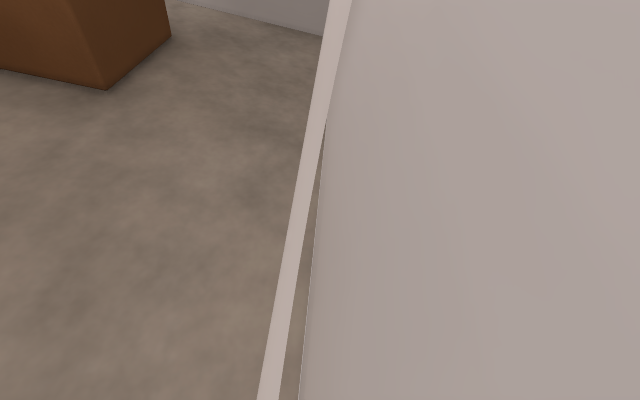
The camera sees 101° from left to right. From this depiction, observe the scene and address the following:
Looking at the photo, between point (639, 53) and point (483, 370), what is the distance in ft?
0.356

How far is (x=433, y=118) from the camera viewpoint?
0.177 metres

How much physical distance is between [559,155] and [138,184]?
88.4cm

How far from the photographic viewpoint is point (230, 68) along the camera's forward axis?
1.238 meters

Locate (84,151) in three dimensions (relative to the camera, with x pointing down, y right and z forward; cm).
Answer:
(-14.2, -68.9, 78.4)

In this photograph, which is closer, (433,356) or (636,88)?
(636,88)

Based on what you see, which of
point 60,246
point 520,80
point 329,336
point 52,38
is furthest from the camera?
point 52,38

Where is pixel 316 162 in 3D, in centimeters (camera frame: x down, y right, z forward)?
(-0.3, 0.0, 2.1)

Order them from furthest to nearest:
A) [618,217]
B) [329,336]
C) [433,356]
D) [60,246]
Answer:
1. [60,246]
2. [329,336]
3. [433,356]
4. [618,217]

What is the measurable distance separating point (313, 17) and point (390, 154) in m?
1.744

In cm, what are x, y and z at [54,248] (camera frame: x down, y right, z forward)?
(10.9, -59.6, 60.2)

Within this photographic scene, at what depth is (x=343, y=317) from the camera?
307 millimetres

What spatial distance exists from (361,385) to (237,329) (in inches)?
16.96

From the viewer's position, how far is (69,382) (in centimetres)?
46.9

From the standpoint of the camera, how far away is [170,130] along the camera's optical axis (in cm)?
90.8

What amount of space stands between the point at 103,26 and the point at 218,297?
986mm

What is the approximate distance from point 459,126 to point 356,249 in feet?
0.622

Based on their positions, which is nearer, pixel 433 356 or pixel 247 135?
pixel 433 356

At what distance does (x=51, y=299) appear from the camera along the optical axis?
0.540 meters

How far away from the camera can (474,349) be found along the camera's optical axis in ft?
0.349

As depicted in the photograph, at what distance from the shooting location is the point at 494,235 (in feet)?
0.351

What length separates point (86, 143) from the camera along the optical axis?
80.4cm

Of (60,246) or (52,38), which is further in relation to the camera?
(52,38)
